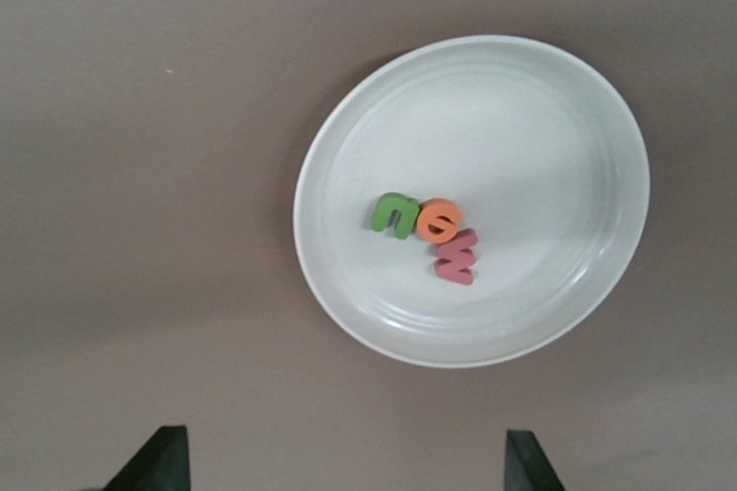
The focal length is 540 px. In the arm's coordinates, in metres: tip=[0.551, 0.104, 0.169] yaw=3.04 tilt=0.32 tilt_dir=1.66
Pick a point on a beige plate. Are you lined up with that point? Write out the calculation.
Beige plate: pixel (591, 118)
Where the gripper would land: (347, 230)
Gap right in the image ≈ 0.132 m
Gap up in the image ≈ 0.063 m
Image right, in the arm's axes = (cos(yaw), sin(yaw)) = (cos(3.04), sin(3.04)) = (-0.995, 0.101)
Image up, in the arm's axes = (-sin(yaw), cos(yaw)) = (-0.101, -0.995)
Move = gap right × image right + gap up × image up = 0.132 × (-0.995, 0.101) + 0.063 × (-0.101, -0.995) = (-0.138, -0.049) m
Goal = tip + move = (0.551, 0.104) + (-0.138, -0.049) = (0.413, 0.055) m
Length of the move = √((-0.138)² + (-0.049)²) = 0.146 m
Lined up (within 0.02 m)? 0.146 ≥ 0.02, so no
